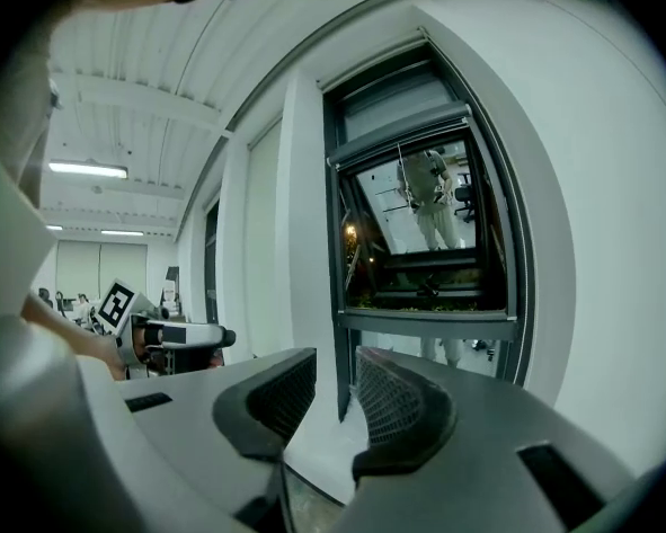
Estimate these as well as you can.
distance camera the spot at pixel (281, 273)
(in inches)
Its depth is about 25.4 inches.
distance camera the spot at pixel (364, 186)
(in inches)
Its depth is about 43.9 inches.
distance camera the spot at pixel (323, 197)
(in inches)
Its depth is about 32.3 inches.
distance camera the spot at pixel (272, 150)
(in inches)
Its depth is about 46.1 inches.
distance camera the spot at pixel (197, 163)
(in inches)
Its depth is about 65.0 inches.
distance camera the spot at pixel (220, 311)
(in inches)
Its depth is about 48.7 inches.
